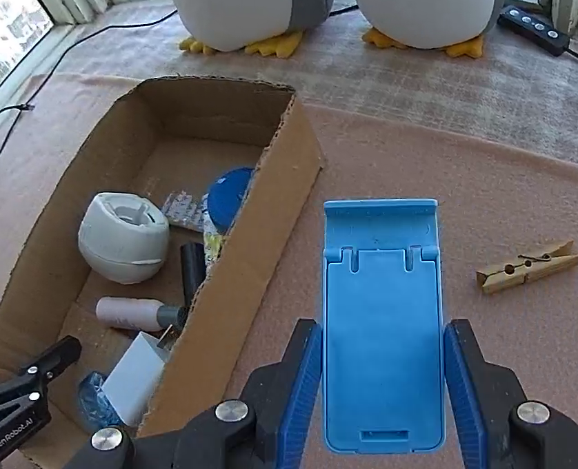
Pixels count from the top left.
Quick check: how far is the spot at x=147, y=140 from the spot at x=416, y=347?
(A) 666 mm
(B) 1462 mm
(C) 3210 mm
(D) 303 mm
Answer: D
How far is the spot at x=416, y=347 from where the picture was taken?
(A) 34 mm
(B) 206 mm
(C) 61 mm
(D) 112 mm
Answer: D
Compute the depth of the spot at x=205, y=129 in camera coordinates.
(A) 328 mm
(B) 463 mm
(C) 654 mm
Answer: A
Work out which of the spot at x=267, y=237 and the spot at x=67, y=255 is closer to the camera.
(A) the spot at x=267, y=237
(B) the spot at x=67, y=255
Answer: A
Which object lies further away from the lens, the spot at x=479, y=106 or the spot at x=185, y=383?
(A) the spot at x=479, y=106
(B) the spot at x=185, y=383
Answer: A
